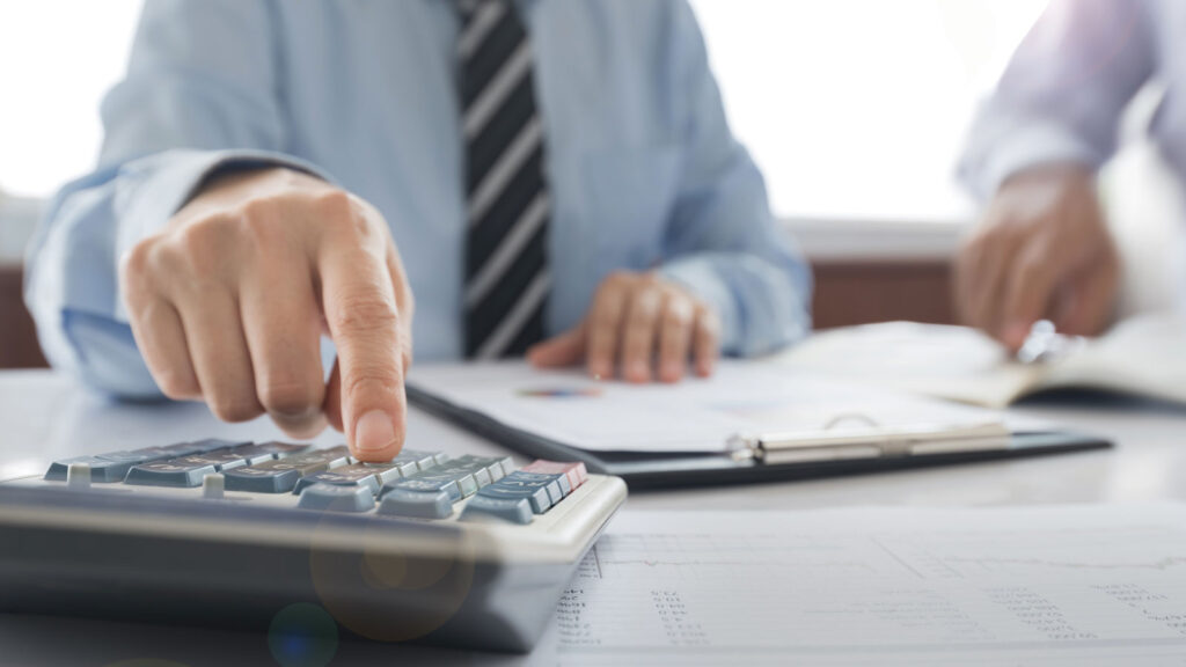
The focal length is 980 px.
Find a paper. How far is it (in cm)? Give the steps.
Pixel: (679, 403)
Endpoints: (412, 385), (1001, 418)
Size in pixels = √((1001 - 412)² + (418 - 385)²) = 590 px
True size ≈ 28.7 cm
Distance = focal length · true size / size in pixels = 980 · 28.7 / 590 = 47.7 cm
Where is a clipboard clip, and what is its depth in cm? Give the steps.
Pixel: (869, 440)
Endpoints: (729, 447), (1010, 435)
Size in pixels = √((1010 - 729)² + (447 - 435)²) = 281 px
True size ≈ 11.2 cm
Distance = focal length · true size / size in pixels = 980 · 11.2 / 281 = 39.1 cm
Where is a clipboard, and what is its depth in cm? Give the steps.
Pixel: (762, 449)
Endpoints: (411, 402), (1108, 445)
Size in pixels = √((1108 - 411)² + (445 - 402)²) = 698 px
True size ≈ 27.3 cm
Distance = focal length · true size / size in pixels = 980 · 27.3 / 698 = 38.3 cm
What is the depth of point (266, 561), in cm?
21.2
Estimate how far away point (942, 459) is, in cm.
40.2
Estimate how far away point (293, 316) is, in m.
0.351
